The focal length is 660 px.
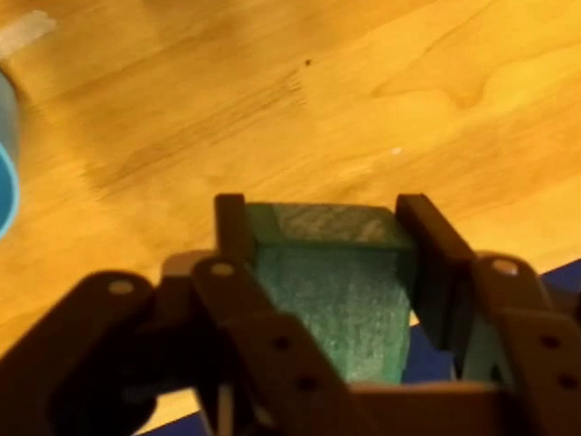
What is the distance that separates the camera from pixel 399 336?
15.9cm

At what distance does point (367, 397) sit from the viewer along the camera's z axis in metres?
0.097

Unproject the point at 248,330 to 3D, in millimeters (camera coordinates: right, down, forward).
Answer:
(-6, 17, 99)

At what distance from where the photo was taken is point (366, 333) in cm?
15.8

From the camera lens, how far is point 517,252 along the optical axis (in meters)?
0.458

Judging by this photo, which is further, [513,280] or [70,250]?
[70,250]

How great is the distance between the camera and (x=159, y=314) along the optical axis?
118 mm

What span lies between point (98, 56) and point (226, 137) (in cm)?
8.3

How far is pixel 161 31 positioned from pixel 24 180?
0.115 metres

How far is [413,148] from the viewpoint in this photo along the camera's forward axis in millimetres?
395

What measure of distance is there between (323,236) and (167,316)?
1.91 inches

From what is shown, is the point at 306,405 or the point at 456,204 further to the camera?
the point at 456,204

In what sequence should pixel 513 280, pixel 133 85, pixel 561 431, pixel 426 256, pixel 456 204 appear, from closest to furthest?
pixel 561 431 < pixel 513 280 < pixel 426 256 < pixel 133 85 < pixel 456 204

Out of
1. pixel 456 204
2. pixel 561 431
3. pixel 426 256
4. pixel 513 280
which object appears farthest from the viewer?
pixel 456 204

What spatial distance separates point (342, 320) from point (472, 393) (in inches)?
2.29

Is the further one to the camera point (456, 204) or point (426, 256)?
point (456, 204)

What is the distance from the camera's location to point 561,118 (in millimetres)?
405

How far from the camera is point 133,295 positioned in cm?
11.3

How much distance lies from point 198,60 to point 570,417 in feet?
0.941

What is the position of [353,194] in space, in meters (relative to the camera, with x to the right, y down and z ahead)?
(0.037, -0.015, 0.405)

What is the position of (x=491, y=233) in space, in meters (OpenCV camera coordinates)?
(0.127, 0.010, 0.444)

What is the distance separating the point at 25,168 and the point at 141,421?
270 mm

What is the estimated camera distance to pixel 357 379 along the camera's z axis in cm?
16.1
